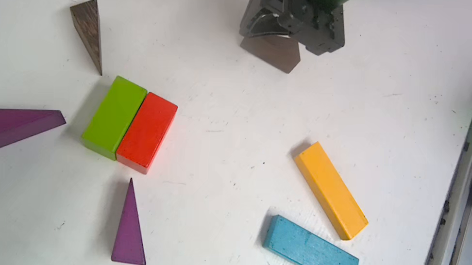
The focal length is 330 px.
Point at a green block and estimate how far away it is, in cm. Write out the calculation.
Pixel: (102, 136)
Opposite edges: (96, 152), (131, 82)
Size in the image = sqrt((131 - 96)^2 + (152 - 82)^2) = 78 px
True size ≈ 6.3 cm
Distance from the camera = focal length * true size / size in the image = 330 * 6.3 / 78 = 26.7 cm
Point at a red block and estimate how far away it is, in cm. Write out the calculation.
Pixel: (151, 124)
Opposite edges: (129, 166), (162, 98)
Size in the image = sqrt((162 - 129)^2 + (166 - 98)^2) = 76 px
True size ≈ 6.2 cm
Distance from the camera = focal length * true size / size in the image = 330 * 6.2 / 76 = 26.9 cm
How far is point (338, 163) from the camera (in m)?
0.36
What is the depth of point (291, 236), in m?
0.30
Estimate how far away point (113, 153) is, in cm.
26.9
